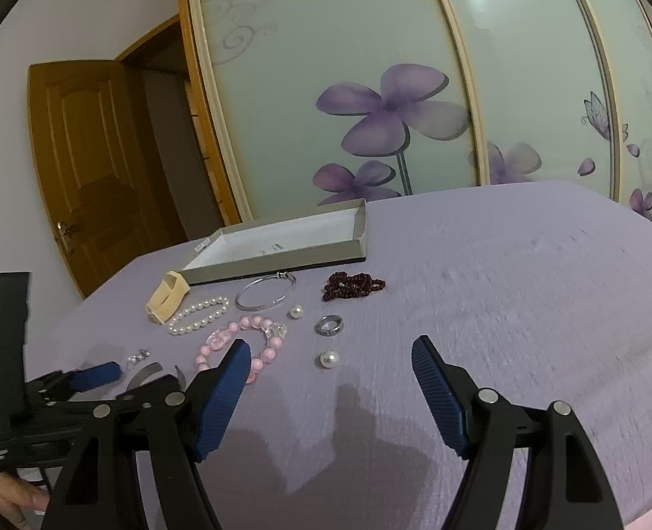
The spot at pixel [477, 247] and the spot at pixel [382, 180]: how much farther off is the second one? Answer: 56.1 cm.
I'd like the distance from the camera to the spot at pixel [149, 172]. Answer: 158.5 cm.
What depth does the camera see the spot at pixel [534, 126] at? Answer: 68.8 cm.
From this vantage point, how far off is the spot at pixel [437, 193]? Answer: 50.5 cm.
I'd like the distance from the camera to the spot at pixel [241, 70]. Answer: 71.0 cm.
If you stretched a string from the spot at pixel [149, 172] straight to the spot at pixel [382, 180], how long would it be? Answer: 165.0 cm.
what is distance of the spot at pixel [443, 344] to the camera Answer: 17.6 cm.
